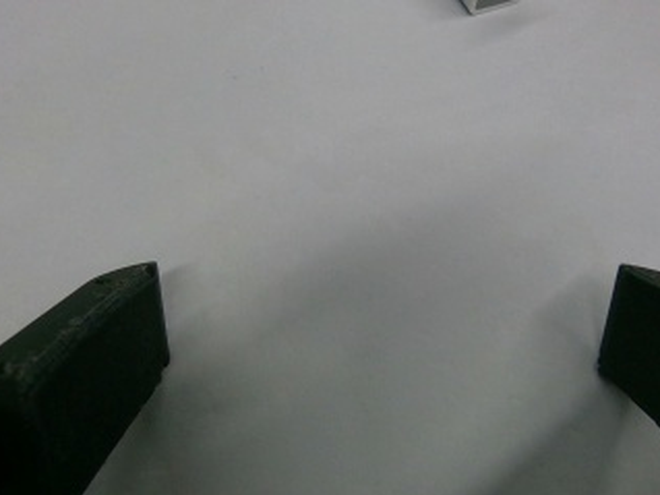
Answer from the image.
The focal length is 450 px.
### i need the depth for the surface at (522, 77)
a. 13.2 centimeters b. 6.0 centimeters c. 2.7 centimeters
a

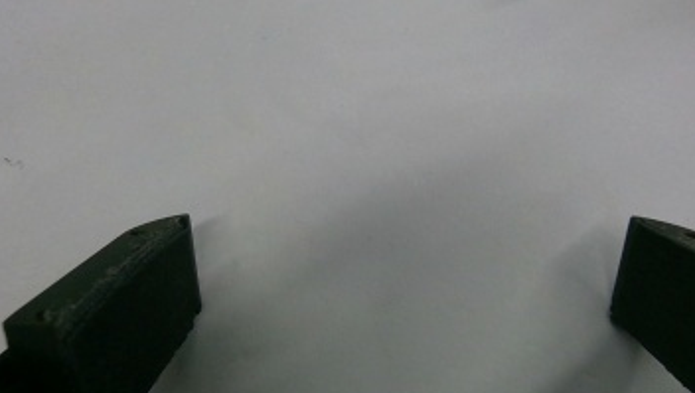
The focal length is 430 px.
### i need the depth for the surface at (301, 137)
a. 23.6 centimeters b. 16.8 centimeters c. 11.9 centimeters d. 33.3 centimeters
c

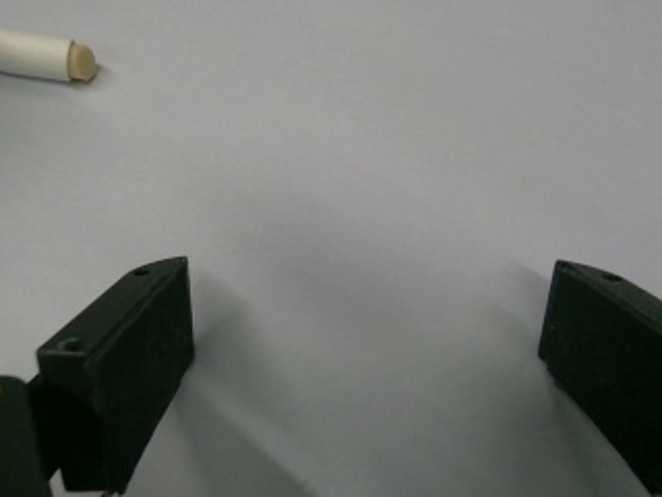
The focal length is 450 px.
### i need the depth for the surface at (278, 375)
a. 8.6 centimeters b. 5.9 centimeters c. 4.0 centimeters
a

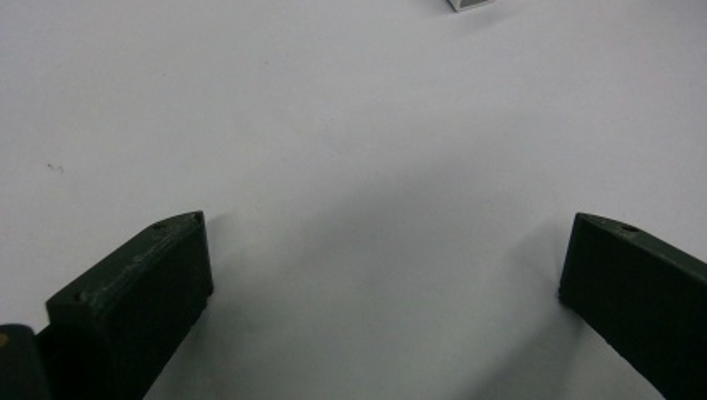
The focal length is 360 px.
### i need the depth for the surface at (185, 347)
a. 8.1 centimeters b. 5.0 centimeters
a

